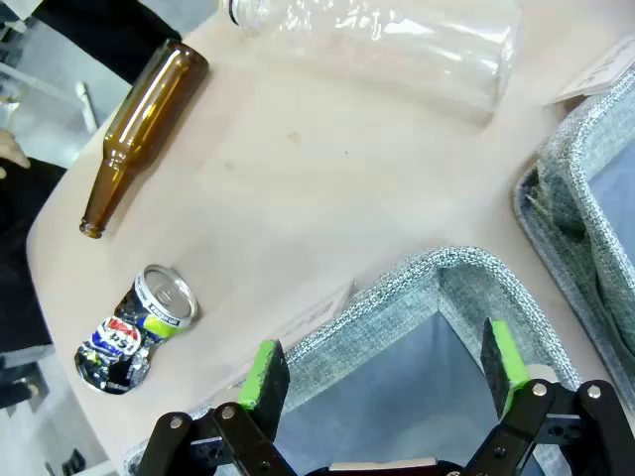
When point (103, 435) and the dark can at pixel (135, 332) are compared by distance to the camera, the closer is the dark can at pixel (135, 332).
Between point (460, 446) and point (119, 136), the one closer to the camera is point (460, 446).
Point (560, 52) is at a depth of 8.4 inches.
The scene depth at point (93, 110) is 68.2 inches.
Between point (317, 255) and point (78, 110), the one lying at greater depth is point (78, 110).
The direct distance between the dark can at pixel (135, 332) and point (460, 446) works out to 10.0 inches.
The 3D distance between point (119, 136) and point (78, 110) comes to 84.4 inches.
